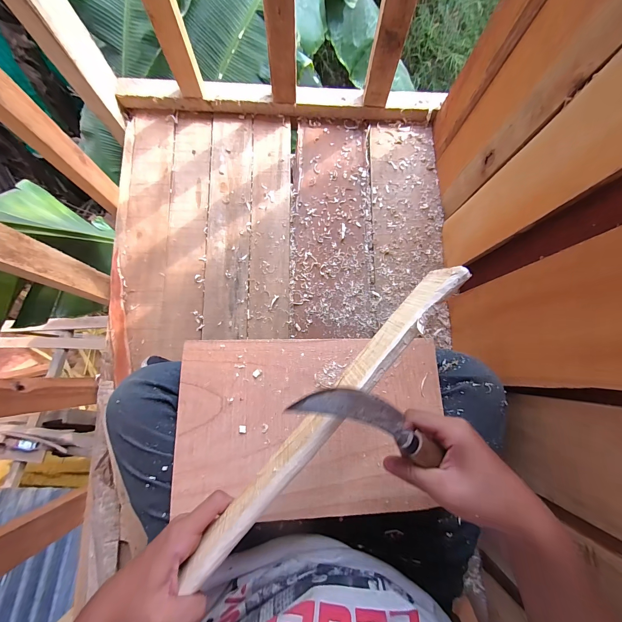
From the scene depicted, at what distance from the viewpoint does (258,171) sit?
0.664 m

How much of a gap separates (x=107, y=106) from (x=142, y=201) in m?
0.205

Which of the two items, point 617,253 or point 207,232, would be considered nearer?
point 617,253

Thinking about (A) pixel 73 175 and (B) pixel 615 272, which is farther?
(A) pixel 73 175

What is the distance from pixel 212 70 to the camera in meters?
1.242

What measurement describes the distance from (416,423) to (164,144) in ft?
2.462

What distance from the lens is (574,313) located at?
1.127 ft

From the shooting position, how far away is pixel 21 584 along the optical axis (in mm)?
1116

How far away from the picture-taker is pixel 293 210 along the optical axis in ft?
2.140

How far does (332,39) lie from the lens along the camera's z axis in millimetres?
1313

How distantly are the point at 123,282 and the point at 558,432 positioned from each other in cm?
75.7

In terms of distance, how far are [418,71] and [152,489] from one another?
2.828 m

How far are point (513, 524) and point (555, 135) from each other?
16.98 inches

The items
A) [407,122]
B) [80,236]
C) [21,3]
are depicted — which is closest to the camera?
[21,3]

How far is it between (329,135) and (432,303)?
24.19 inches

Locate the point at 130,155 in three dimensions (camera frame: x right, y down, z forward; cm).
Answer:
(-40.2, -34.6, 65.7)

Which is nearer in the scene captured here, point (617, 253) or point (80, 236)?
point (617, 253)

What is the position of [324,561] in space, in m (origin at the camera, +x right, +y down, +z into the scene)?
(0.016, 0.292, 0.343)

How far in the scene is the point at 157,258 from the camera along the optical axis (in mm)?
621

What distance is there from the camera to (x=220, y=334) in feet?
1.966

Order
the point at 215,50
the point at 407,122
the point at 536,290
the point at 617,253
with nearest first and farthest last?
the point at 617,253
the point at 536,290
the point at 407,122
the point at 215,50

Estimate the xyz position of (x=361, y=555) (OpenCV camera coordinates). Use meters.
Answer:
(0.063, 0.306, 0.369)

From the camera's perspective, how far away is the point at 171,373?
0.390m
